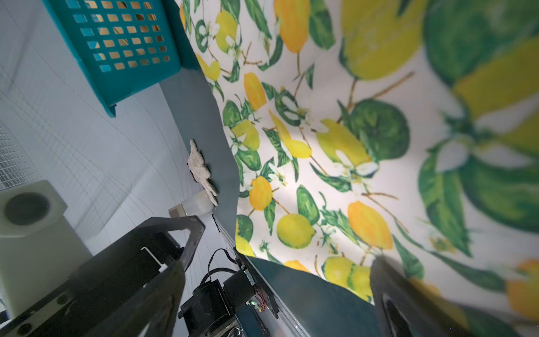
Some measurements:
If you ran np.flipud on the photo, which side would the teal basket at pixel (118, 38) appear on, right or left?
left
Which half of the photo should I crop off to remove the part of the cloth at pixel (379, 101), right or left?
right
